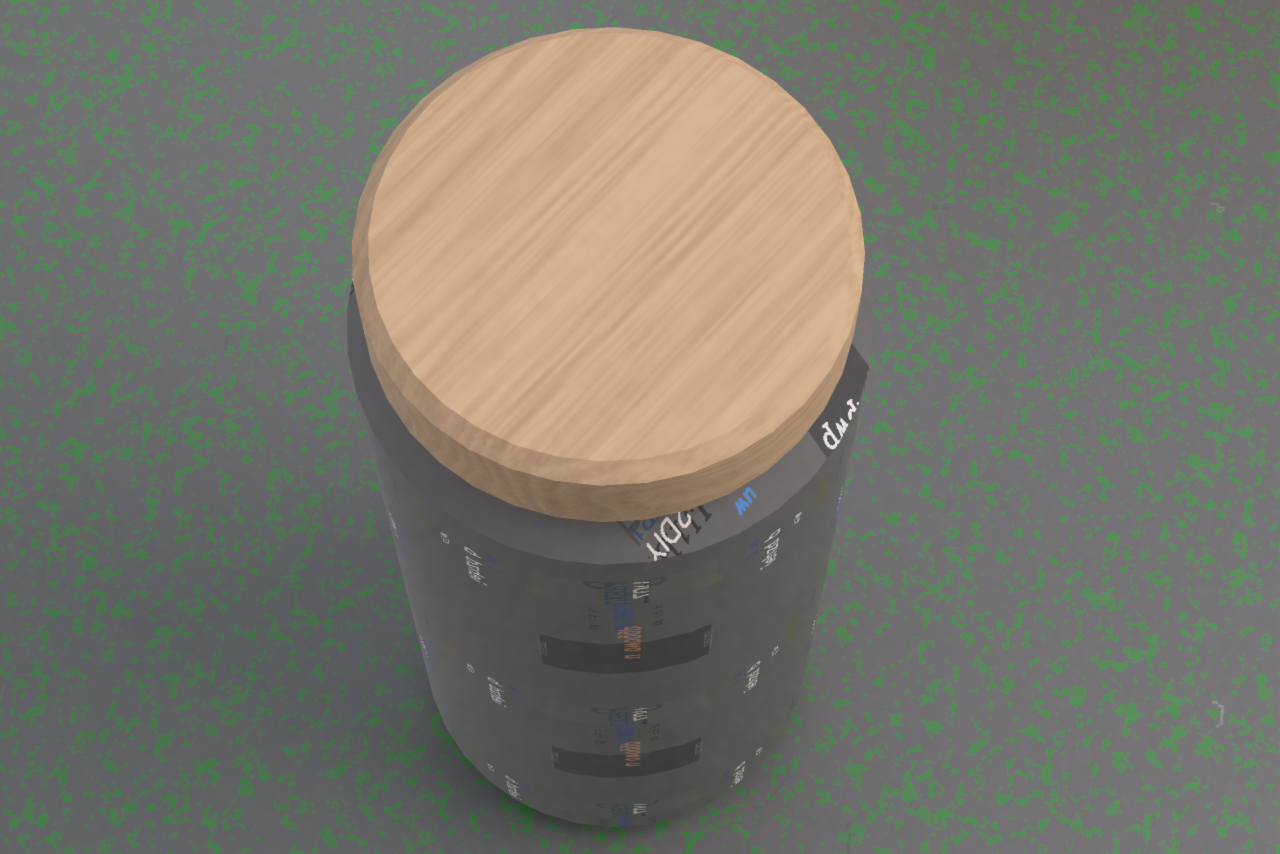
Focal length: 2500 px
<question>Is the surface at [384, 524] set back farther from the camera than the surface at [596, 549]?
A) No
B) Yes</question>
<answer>B)</answer>
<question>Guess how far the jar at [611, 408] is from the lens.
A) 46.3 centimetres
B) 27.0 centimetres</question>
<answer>B)</answer>
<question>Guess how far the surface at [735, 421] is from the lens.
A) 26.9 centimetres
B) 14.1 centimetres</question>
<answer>A)</answer>
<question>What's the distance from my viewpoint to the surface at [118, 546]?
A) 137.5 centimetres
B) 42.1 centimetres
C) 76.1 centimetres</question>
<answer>B)</answer>
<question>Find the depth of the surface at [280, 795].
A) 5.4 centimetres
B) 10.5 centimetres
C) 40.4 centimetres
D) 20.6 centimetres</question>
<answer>C)</answer>
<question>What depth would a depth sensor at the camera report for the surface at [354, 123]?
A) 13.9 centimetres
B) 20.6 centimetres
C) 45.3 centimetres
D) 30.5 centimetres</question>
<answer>C)</answer>
